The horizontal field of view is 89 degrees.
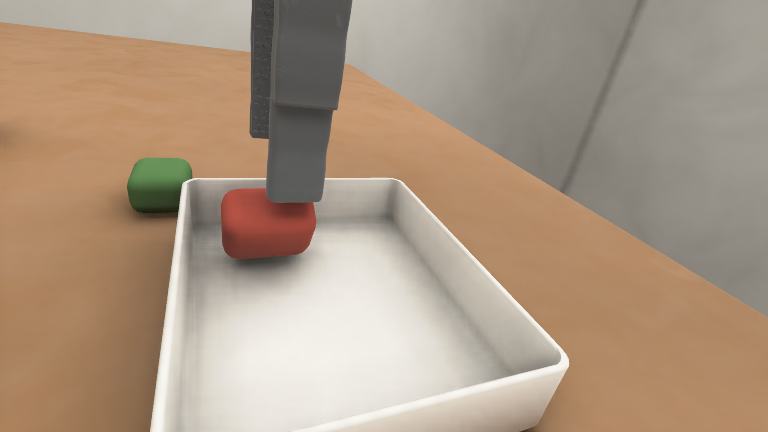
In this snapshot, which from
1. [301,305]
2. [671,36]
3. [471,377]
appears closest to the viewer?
[471,377]

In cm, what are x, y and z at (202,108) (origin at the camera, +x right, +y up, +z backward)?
(-20.9, 12.4, -44.8)

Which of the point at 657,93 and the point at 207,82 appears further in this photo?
the point at 657,93

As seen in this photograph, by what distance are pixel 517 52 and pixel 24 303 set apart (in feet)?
6.72

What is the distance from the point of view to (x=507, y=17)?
1.76m

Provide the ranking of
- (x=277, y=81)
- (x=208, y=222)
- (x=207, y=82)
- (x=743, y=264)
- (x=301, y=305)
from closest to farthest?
1. (x=277, y=81)
2. (x=301, y=305)
3. (x=208, y=222)
4. (x=207, y=82)
5. (x=743, y=264)

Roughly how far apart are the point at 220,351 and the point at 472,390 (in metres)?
0.10

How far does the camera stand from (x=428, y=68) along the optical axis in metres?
1.74

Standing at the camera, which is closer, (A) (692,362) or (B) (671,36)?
(A) (692,362)

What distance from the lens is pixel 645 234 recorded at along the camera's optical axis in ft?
6.58

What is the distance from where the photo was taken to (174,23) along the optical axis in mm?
1331

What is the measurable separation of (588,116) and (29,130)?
8.085 ft

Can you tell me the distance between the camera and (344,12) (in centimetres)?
13.8

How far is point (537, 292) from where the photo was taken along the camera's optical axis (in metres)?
0.23

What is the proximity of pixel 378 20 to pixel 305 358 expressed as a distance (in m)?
1.64

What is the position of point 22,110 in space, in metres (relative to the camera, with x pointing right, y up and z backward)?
(-0.328, 0.096, -0.354)

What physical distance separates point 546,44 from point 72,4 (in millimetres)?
1903

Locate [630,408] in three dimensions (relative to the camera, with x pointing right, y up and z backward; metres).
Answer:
(0.105, -0.082, -0.166)

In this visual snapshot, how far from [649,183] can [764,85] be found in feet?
1.90

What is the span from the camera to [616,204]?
2.14 m

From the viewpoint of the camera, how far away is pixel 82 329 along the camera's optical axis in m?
0.16

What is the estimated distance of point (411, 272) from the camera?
8.77 inches

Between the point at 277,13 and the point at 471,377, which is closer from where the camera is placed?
the point at 277,13
